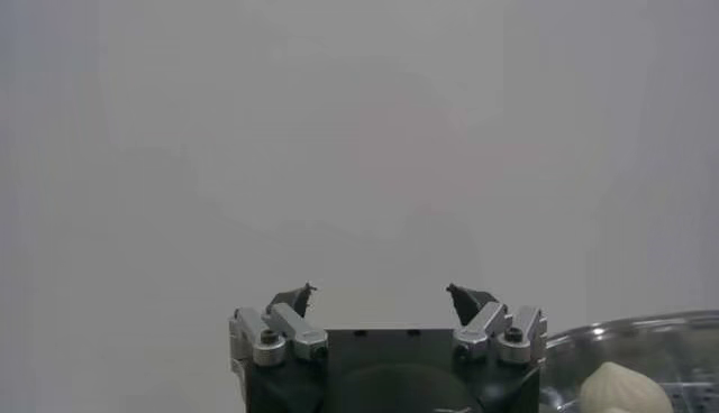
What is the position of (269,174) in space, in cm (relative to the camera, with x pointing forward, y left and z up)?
(49.5, 12.4, 4.5)

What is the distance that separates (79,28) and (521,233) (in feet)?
2.14

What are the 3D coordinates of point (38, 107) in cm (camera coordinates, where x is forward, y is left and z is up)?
(46.2, 40.8, 12.7)

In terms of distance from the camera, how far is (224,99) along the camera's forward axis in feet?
1.59

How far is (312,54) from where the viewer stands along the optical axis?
496 mm

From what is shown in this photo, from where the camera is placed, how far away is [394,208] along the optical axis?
0.51 metres

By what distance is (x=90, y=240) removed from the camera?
1.554ft

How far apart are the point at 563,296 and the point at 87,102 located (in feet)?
2.33

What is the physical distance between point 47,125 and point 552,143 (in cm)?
68.1

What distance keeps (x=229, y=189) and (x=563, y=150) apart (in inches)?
18.82

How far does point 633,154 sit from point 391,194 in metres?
0.38

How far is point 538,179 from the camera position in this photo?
537 mm

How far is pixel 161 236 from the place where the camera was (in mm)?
482

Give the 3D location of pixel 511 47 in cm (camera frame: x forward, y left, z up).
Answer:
(52.5, -21.5, 22.9)

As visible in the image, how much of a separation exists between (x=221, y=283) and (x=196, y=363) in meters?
0.11

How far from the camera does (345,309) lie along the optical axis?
1.681 ft

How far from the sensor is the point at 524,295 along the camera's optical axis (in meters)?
0.54

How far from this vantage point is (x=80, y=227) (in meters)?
0.47
